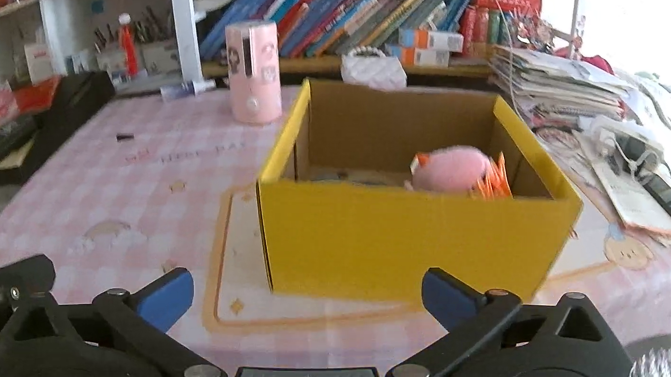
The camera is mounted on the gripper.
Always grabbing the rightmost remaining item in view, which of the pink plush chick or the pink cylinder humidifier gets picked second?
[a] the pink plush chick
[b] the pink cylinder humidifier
b
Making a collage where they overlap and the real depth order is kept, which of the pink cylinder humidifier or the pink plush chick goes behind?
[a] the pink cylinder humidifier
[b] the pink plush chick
a
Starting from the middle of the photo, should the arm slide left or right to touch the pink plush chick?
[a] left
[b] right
b
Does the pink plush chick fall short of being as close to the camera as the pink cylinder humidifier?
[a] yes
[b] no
b
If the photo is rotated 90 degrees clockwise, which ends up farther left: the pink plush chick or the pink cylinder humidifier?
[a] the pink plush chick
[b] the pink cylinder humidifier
a
